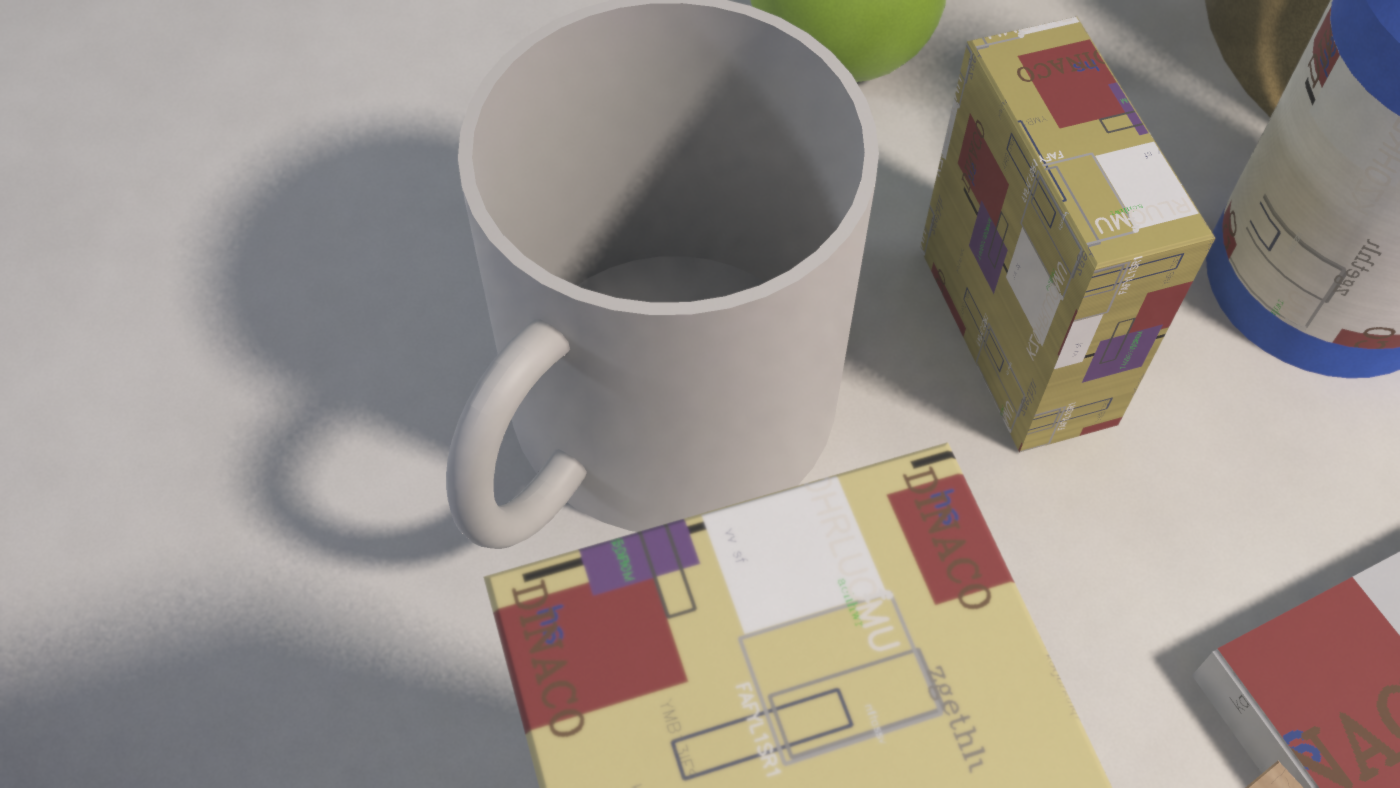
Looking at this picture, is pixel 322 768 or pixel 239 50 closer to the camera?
pixel 322 768

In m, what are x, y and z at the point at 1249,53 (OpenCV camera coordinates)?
(0.170, -0.105, 0.438)

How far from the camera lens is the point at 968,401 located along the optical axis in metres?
0.39

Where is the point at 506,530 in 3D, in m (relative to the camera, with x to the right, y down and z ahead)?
(-0.044, 0.031, 0.319)

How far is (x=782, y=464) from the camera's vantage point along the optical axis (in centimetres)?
35.1

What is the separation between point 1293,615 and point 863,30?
0.20 m

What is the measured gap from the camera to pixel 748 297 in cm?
28.1

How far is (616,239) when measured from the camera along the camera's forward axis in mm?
393

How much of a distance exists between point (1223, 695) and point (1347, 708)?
0.03 meters

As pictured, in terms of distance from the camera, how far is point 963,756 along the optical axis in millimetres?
164

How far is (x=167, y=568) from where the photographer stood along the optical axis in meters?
0.36

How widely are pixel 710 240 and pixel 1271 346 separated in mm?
158

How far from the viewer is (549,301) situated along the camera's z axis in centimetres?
28.6

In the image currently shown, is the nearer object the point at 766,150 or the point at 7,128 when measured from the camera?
the point at 766,150

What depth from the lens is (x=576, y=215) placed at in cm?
37.5

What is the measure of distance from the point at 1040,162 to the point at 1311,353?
11.8cm
